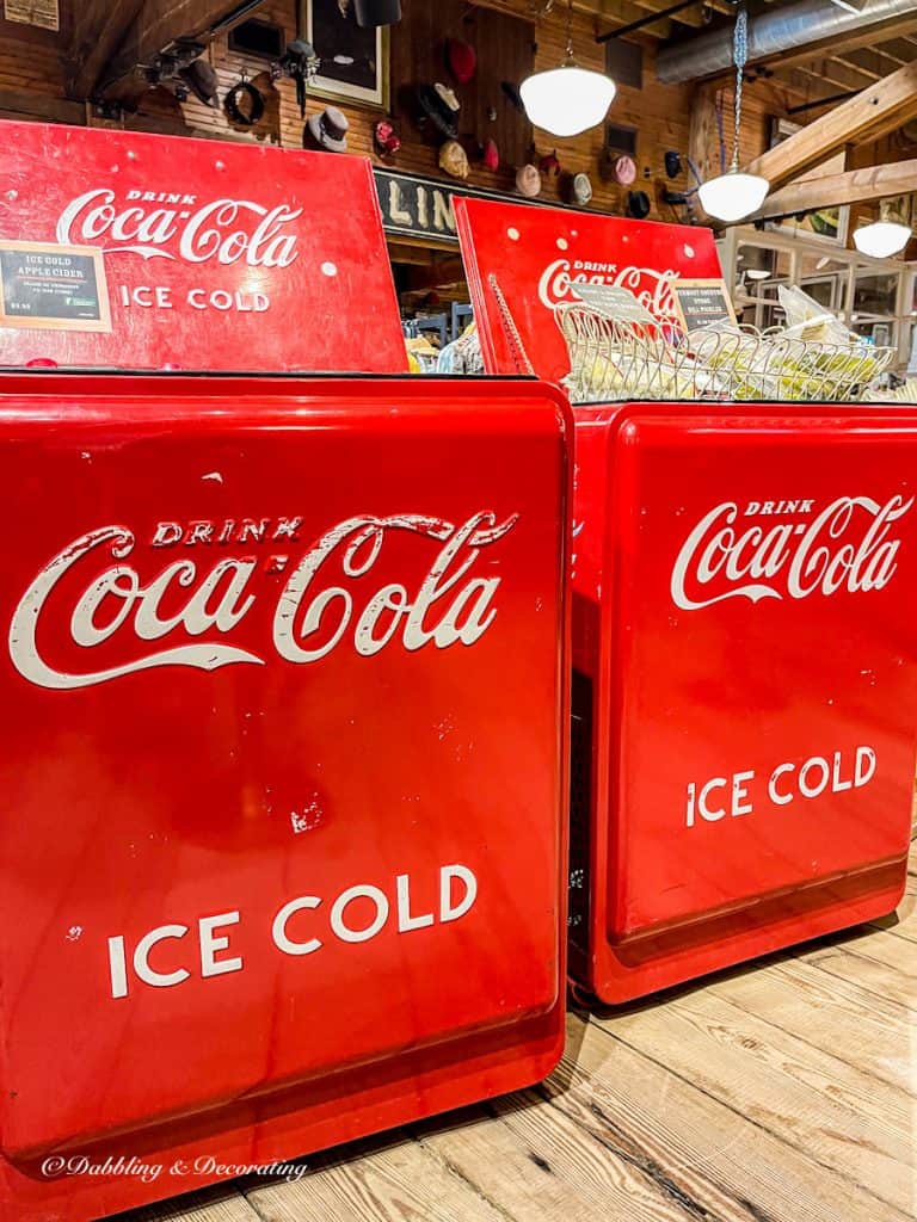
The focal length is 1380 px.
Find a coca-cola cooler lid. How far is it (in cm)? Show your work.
Position in the image: (559, 261)
Edges: (471, 289), (715, 250)
Size in the image = √((715 - 471)² + (289 - 250)²) = 247 px
Actual size ≈ 39.2 cm
Depth = focal length × actual size / size in the image = 1380 × 39.2 / 247 = 219.0 cm
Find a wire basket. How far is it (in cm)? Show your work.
Position in the image: (708, 360)
Edges: (568, 351), (886, 368)
Size in the image = √((886 - 568)² + (368 - 351)²) = 318 px
Actual size ≈ 45.9 cm
Depth = focal length × actual size / size in the image = 1380 × 45.9 / 318 = 199.2 cm
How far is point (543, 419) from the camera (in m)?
1.645
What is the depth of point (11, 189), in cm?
186.4
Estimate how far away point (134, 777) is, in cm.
155.7
